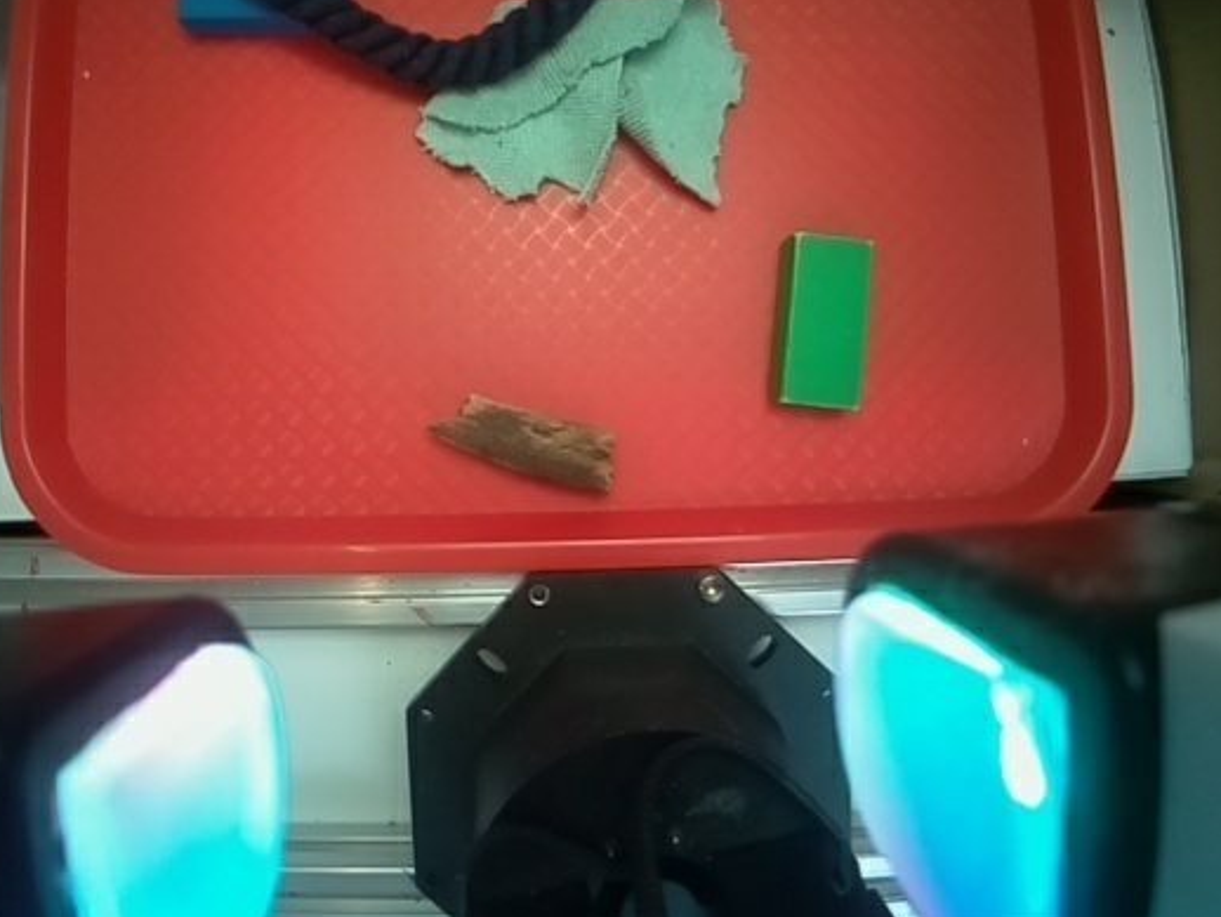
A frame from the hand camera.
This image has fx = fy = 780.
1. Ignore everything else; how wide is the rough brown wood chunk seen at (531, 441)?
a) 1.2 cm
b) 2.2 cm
b
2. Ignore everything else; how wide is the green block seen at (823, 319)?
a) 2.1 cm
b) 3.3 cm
b
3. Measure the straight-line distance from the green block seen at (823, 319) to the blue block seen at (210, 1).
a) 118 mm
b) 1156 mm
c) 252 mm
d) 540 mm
c
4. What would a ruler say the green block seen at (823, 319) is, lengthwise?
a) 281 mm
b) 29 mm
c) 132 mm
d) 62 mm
d
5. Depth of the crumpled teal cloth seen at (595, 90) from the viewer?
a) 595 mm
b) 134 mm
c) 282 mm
c
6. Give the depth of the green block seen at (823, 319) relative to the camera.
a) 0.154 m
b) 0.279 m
b
